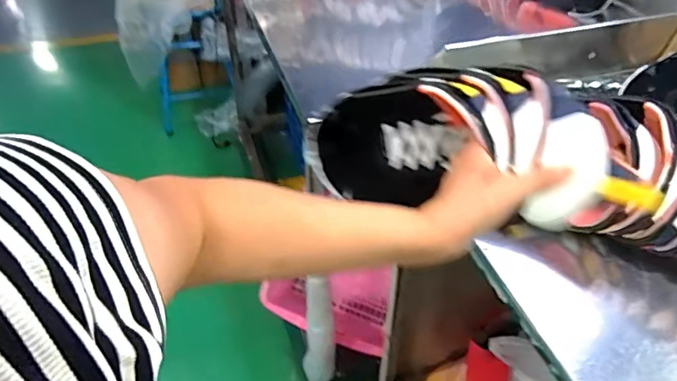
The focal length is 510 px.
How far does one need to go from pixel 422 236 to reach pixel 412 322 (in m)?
0.815

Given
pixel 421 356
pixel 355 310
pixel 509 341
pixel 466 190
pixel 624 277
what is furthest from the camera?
pixel 355 310

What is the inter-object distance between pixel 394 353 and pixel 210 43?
1.449 m

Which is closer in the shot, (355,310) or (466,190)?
(466,190)

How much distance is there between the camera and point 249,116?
2208mm

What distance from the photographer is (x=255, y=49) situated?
2.030m

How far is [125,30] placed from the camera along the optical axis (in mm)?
2418

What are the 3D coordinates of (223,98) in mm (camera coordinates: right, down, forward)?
(-497, -398, 2222)

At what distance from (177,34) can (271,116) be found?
1.608 ft

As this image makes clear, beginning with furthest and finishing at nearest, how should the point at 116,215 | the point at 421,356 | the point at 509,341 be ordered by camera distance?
the point at 421,356
the point at 509,341
the point at 116,215

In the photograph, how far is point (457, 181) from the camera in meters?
0.424

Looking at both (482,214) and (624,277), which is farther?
(624,277)

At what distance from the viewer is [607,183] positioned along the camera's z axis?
0.417 meters

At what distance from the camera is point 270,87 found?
82.72 inches

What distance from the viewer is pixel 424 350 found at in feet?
3.896

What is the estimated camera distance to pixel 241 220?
37.3 centimetres

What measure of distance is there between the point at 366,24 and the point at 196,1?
3.141ft

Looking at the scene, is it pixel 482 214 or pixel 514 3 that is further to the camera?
pixel 514 3

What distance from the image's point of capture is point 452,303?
113.3 cm

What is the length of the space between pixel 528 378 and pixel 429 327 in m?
0.292

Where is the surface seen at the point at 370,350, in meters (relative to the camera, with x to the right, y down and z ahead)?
(0.078, 0.392, 1.256)

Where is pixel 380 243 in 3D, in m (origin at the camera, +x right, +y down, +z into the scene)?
(0.033, 0.041, 0.399)

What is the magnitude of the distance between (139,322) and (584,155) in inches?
13.88
